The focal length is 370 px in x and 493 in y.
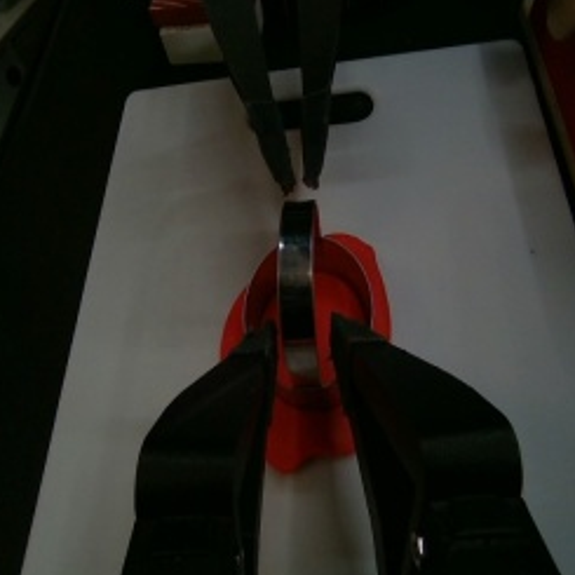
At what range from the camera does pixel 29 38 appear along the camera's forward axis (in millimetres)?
321

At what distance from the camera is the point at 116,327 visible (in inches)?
8.19

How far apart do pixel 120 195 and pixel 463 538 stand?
9.52 inches

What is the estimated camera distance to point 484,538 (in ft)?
0.22

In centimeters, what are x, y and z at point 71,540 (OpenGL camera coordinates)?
(-10.2, -9.0, -17.0)

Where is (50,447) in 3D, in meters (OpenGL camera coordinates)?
(-0.124, -0.062, -0.188)

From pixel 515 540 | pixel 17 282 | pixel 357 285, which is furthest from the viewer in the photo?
pixel 17 282

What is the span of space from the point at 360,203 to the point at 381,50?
103 mm

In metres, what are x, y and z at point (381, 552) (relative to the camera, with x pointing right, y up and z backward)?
(0.026, -0.055, -0.100)

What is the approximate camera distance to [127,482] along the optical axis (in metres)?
0.18

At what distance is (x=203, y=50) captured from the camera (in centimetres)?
27.3

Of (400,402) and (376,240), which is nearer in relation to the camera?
(400,402)

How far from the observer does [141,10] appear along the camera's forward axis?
317 mm

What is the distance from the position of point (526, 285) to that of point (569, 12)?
9.7 cm

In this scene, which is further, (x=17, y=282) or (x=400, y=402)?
(x=17, y=282)

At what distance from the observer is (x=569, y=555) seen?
145mm

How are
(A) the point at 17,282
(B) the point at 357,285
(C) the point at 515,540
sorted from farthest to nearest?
(A) the point at 17,282, (B) the point at 357,285, (C) the point at 515,540

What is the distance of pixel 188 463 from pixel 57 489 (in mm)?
153

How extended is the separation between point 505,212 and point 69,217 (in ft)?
0.88

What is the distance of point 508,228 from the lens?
198mm

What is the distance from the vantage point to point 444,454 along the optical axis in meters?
0.07

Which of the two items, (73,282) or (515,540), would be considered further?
(73,282)

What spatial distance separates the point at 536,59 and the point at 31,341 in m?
0.33
